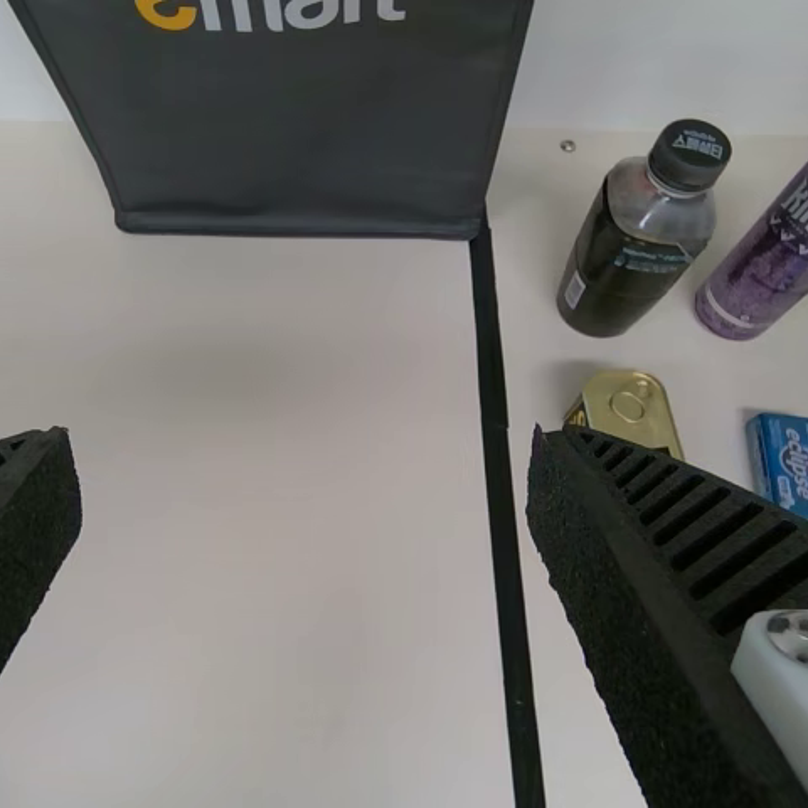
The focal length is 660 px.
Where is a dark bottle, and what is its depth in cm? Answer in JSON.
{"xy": [638, 229], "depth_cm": 39.9}
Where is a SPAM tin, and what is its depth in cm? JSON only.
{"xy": [628, 409], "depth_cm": 43.0}
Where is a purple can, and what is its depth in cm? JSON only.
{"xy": [797, 236], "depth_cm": 40.4}
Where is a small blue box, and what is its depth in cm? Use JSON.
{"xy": [790, 467], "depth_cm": 44.2}
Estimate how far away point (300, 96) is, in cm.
42.1
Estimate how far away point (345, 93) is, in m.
0.42
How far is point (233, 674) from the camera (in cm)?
40.2
